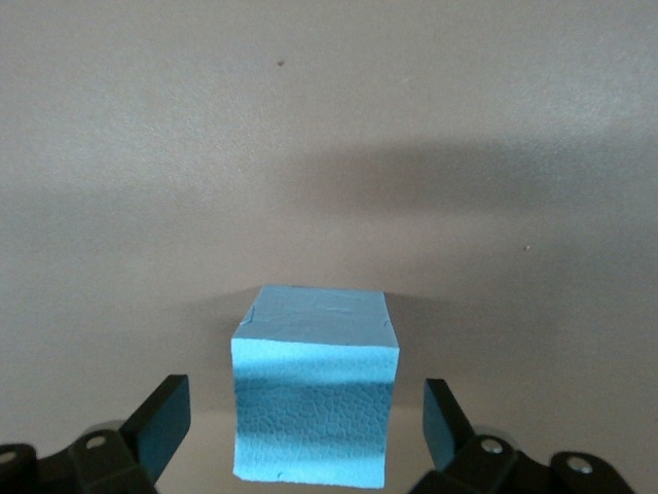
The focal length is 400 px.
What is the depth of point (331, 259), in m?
0.19
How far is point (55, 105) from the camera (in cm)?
17.8
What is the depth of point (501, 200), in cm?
18.2
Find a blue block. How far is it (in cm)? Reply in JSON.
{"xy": [311, 407], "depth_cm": 13.8}
